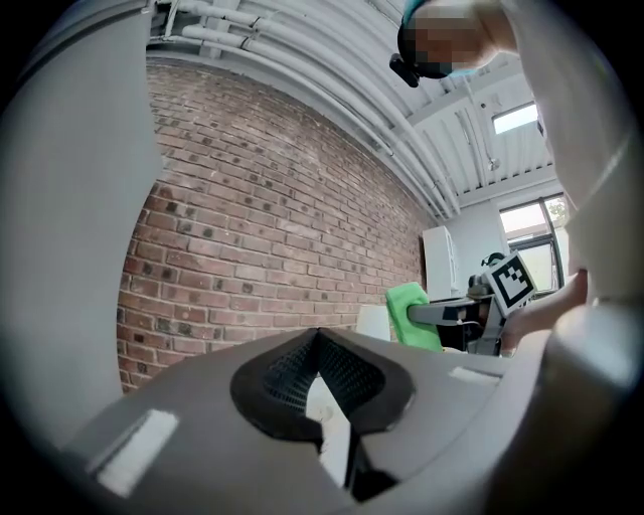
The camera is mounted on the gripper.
Distance of pixel <379, 149> from the lens? In m, please. Tell me briefly.
Maybe 1.45 meters.
How far does pixel <341, 165> lie from the point of view of this shot? In m, please. Answer in a sentence.
I'd say 1.02 meters.
Is pixel <423, 274> nearer the camera than pixel <331, 229>, or is it the reverse? Answer in a sentence.
That's pixel <331, 229>.
How far does the camera sit from pixel <404, 220>? In m, please. Answer in a sentence.
It's 1.49 meters away.
